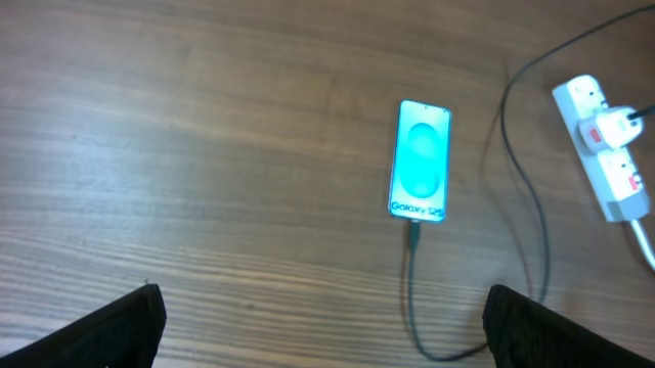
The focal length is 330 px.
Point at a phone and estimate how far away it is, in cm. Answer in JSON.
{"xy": [420, 170], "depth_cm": 39.8}
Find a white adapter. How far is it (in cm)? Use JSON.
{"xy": [601, 128], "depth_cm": 41.6}
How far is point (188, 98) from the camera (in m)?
0.363
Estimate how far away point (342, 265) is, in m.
0.367
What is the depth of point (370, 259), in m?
0.375
